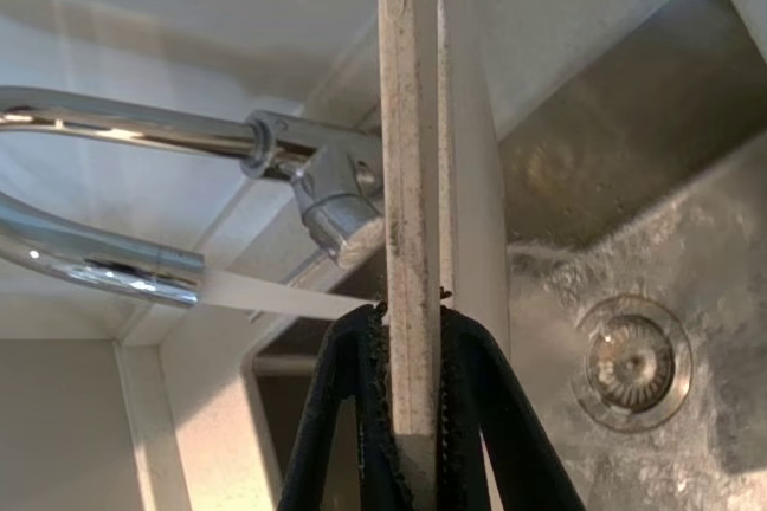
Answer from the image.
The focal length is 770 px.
Q1. Would the NumPy slice img[:, :img.shape[1] // 2] include the drain?
A1. no

Q2. After turning the image 90 degrees counterclockwise, is the faucet above or below the drain?
A2. below

Q3. In pixel coordinates with the origin at the top-left and y increasing downward, which has the larger y value: the faucet or the drain?
A3. the drain

